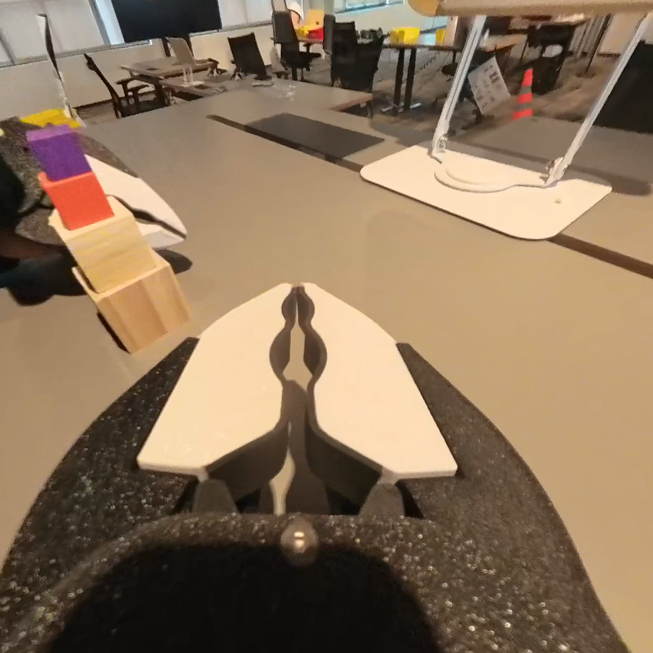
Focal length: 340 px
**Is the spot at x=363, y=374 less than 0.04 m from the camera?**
No.

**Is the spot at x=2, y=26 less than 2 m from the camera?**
No.

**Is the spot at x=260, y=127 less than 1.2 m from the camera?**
Yes.

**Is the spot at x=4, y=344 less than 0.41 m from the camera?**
Yes.

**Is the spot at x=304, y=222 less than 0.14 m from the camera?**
No.

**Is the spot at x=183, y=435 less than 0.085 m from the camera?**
Yes.

